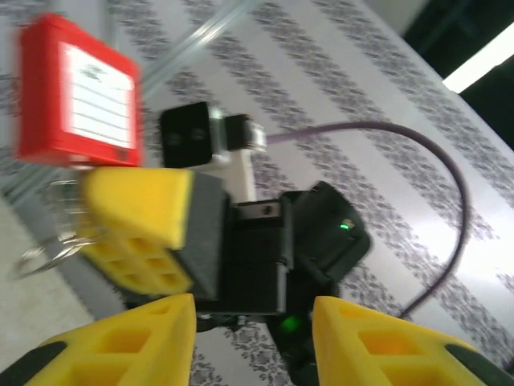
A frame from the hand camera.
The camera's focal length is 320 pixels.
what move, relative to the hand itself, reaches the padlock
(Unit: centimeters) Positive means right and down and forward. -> [-5.9, -5.6, 3.7]
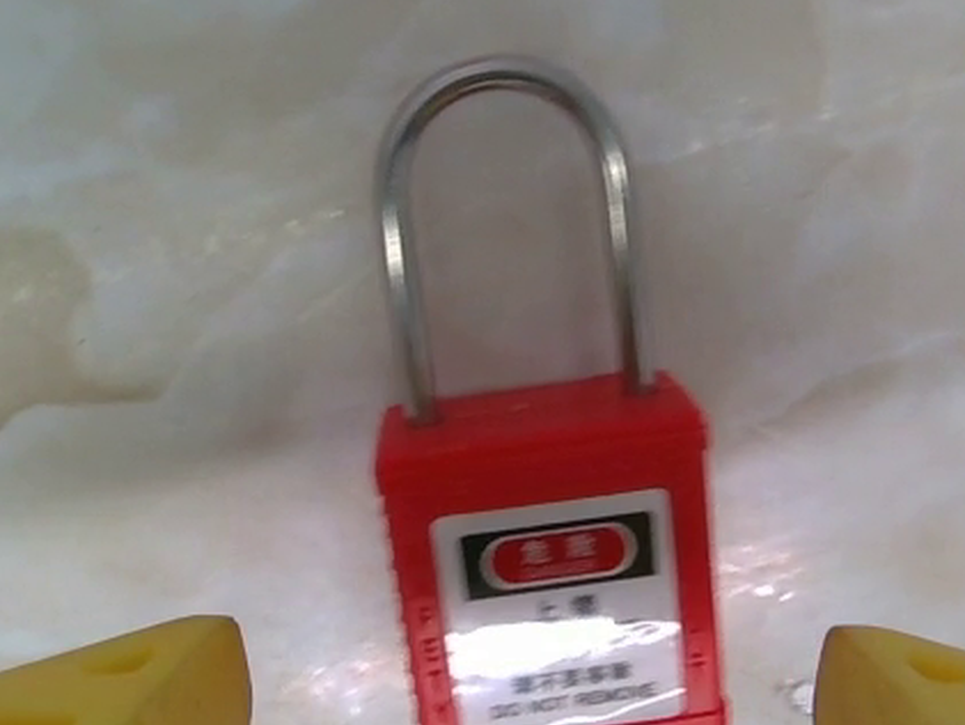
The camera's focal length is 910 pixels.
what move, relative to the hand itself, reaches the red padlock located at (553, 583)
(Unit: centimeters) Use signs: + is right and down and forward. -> [0.2, 0.0, 1.3]
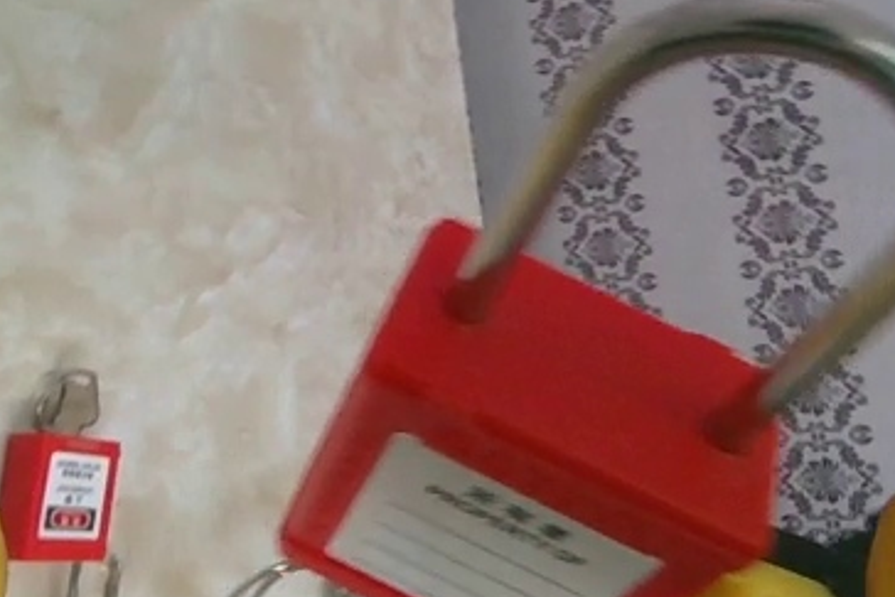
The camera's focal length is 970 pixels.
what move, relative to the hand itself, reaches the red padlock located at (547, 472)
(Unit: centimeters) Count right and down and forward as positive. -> [1.0, -1.2, -0.4]
